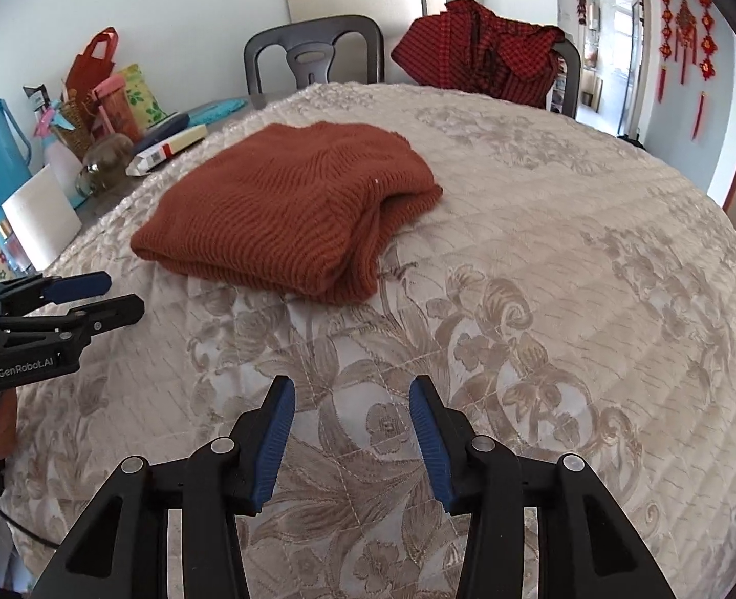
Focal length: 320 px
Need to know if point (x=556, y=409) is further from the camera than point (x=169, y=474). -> Yes.
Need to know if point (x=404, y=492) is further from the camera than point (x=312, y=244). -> No.
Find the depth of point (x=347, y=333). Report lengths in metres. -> 0.140
